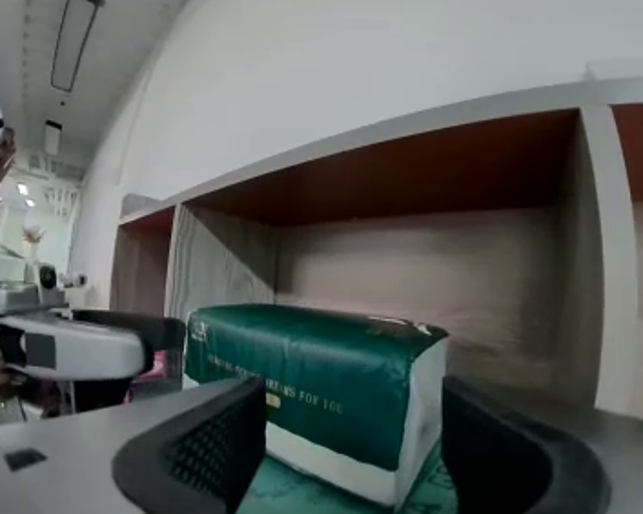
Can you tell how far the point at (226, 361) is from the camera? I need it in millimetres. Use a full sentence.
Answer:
Along the camera's viewing axis, the point at (226, 361) is 161 mm out.
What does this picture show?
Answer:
A gripper with two black fingers is around a green and white package in front of a wooden shelf unit in a white-walled room.
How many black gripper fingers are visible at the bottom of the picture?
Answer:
There are two black gripper fingers.
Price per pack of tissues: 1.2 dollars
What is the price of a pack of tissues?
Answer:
1.2 dollars per pack
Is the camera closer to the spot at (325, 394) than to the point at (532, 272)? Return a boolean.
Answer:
true
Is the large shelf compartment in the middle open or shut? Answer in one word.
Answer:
Open
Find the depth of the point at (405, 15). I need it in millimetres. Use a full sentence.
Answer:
The point at (405, 15) has a depth from the camera of 271 mm.
